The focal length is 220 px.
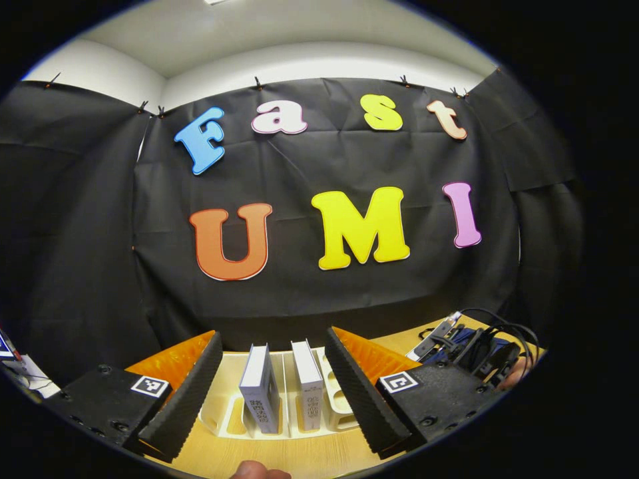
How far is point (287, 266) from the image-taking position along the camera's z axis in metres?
0.579

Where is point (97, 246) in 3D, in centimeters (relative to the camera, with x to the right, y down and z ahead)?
(-58.3, 2.0, 32.3)

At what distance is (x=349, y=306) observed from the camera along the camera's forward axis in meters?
0.616

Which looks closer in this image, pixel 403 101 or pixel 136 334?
pixel 136 334

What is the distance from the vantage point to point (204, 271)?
1.774ft

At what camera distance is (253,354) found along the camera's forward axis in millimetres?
299

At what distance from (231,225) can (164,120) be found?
58.9 centimetres

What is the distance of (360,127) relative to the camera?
62.1 cm

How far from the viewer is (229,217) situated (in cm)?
55.2

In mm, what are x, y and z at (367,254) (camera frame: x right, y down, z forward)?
(144, 49, 609)

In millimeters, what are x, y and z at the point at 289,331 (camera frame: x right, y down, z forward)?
(-82, 331, 604)

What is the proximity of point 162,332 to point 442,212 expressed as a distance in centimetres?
109.8

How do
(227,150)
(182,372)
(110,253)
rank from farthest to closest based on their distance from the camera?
(227,150) → (110,253) → (182,372)

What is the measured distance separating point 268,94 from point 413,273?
2.895ft

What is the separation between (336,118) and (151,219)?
0.718 meters

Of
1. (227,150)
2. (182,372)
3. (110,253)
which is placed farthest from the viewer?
(227,150)

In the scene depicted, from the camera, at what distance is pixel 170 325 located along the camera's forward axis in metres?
0.539

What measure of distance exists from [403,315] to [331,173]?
1.932 feet

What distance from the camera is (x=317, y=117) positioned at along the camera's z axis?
0.606 metres

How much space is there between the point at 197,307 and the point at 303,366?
1.477 feet

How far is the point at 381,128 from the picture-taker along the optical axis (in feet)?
2.062

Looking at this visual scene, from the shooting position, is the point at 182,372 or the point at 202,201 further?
the point at 202,201
